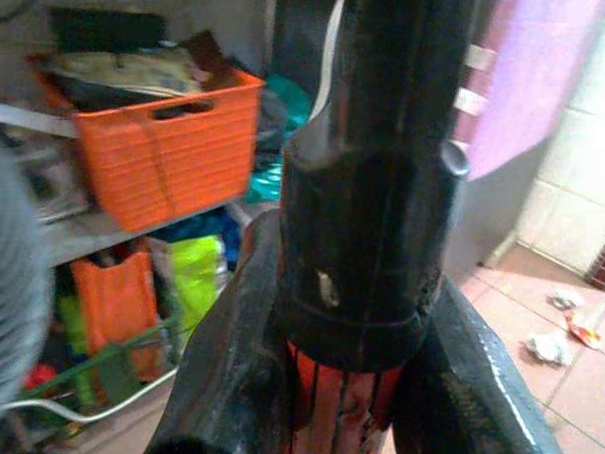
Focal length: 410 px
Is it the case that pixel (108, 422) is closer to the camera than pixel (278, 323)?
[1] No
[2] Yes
1
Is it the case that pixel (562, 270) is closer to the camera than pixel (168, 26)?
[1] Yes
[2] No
2
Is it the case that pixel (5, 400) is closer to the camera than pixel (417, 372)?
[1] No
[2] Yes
1
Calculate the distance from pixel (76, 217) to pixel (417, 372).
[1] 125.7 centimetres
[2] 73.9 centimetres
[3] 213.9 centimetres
2
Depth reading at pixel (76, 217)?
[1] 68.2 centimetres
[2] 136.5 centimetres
1
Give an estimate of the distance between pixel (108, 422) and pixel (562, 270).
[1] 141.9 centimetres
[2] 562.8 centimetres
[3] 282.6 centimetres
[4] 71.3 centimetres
1
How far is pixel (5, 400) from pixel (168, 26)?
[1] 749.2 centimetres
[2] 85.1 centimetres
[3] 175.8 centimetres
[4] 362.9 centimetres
2
